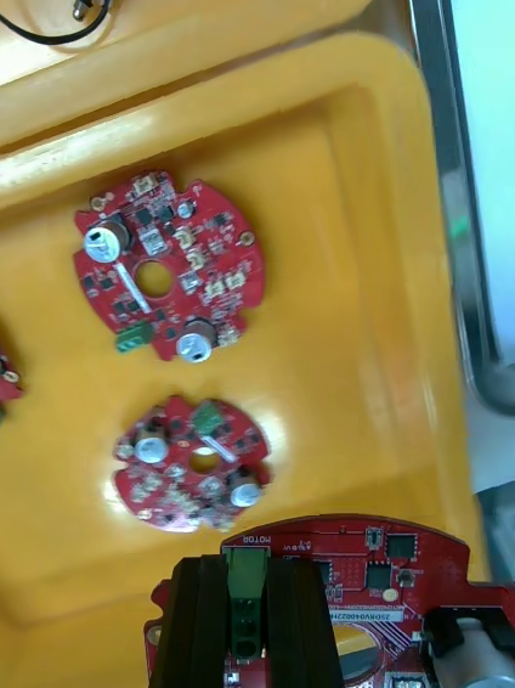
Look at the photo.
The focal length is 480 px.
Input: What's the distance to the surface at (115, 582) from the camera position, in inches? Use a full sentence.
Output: The camera sees the surface at (115, 582) at a depth of 13.1 inches.
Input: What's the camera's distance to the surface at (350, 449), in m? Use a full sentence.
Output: The distance from the camera to the surface at (350, 449) is 0.294 metres.
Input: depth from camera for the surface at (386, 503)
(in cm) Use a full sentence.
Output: The estimated depth of the surface at (386, 503) from the camera is 31.5 centimetres.
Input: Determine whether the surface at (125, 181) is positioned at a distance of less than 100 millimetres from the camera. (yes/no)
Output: No.
